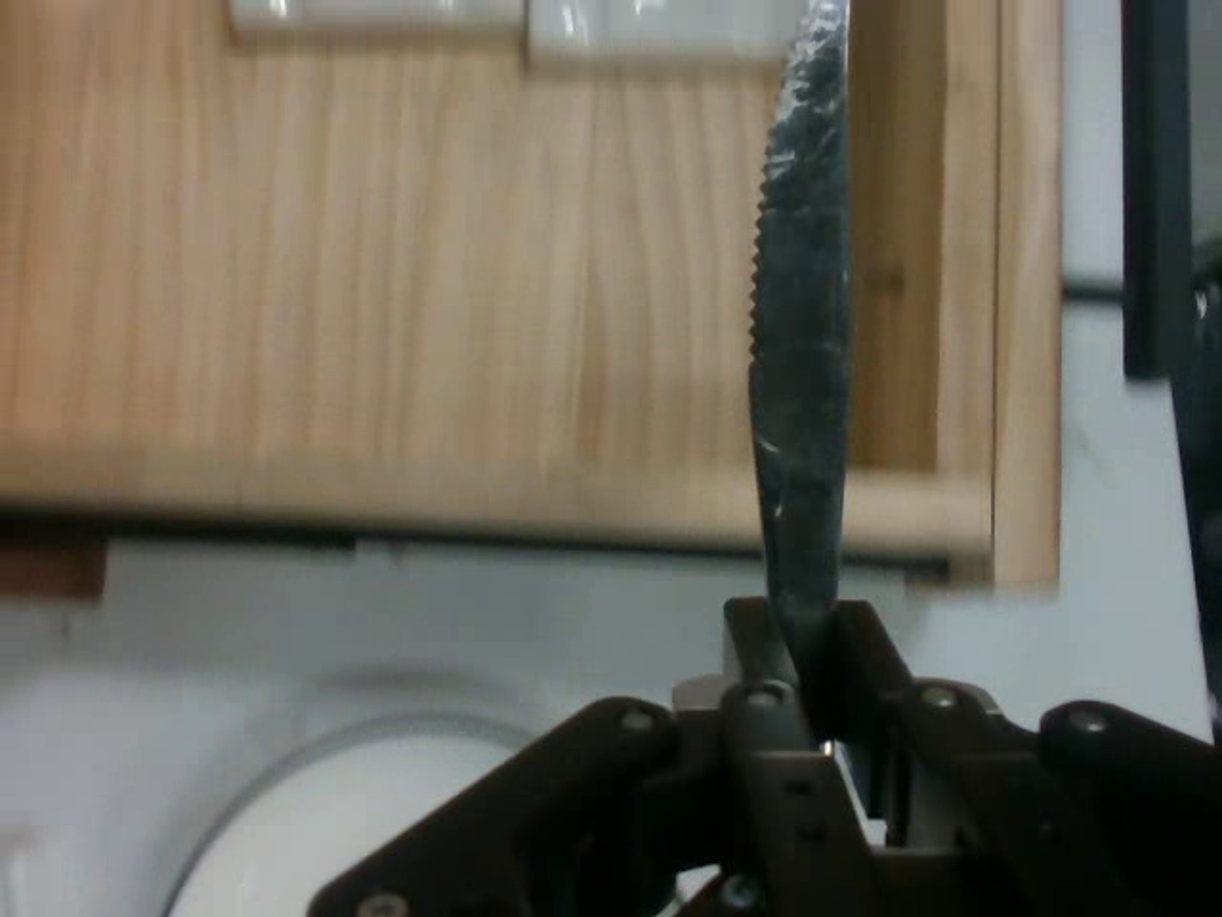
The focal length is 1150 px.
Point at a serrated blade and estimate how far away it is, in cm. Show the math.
Pixel: (804, 300)
Endpoints: (753, 336), (850, 336)
Apparent size = 850 - 753 = 97 px
Real size ≈ 1.4 cm
Depth = focal length * real size / apparent size = 1150 * 1.4 / 97 = 16.6 cm
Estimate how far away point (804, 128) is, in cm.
16.3
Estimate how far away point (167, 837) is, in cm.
39.5
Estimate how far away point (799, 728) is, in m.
0.129
